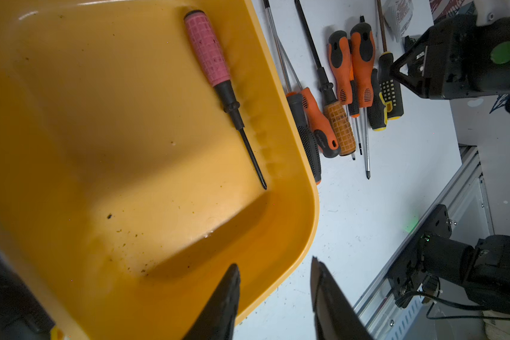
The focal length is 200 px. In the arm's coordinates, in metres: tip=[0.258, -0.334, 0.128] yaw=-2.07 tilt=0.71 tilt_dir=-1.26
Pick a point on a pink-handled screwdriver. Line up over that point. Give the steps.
Pink-handled screwdriver: at (198, 26)
Where the gripper would land: (216, 217)
Offset right in the picture ≈ -0.021 m
Offset up in the picture ≈ 0.153 m
Picture right, in the arm's axes = (cos(yaw), sin(yaw)) = (cos(-2.07), sin(-2.07)) = (-0.479, -0.878)
Picture up, in the arm's axes = (-sin(yaw), cos(yaw)) = (0.878, -0.479)
Move = offset right * picture right + offset up * picture up = -0.021 * (-0.479, -0.878) + 0.153 * (0.878, -0.479) = (0.144, -0.055) m
Target = tip + move = (0.258, -0.334) + (0.144, -0.055) = (0.402, -0.389) m
Length of the move = sqrt(0.144^2 + (-0.055)^2) = 0.154 m
Lined up already (within 0.02 m)? 0.154 >= 0.02, so no
